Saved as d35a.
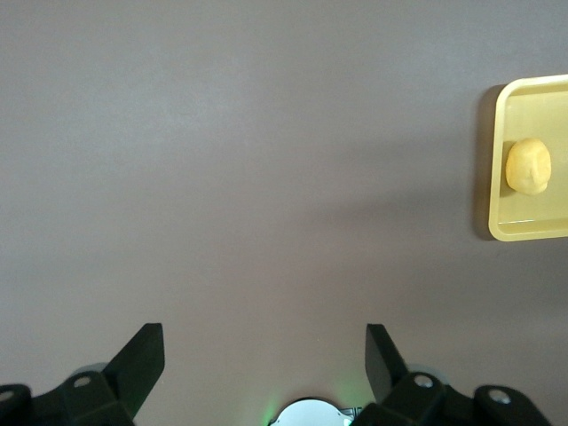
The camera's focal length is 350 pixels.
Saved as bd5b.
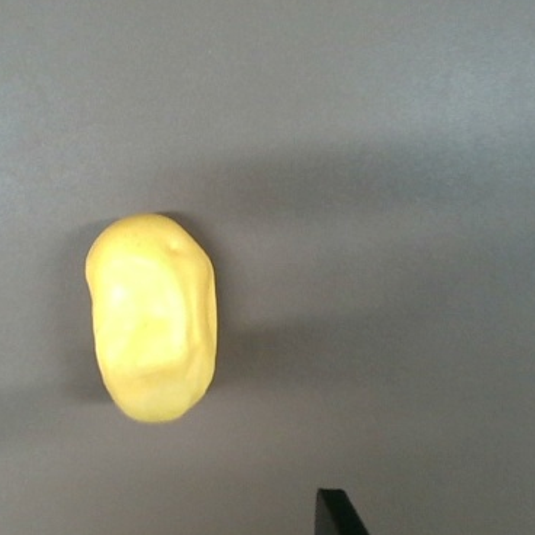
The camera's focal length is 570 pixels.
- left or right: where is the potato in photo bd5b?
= left
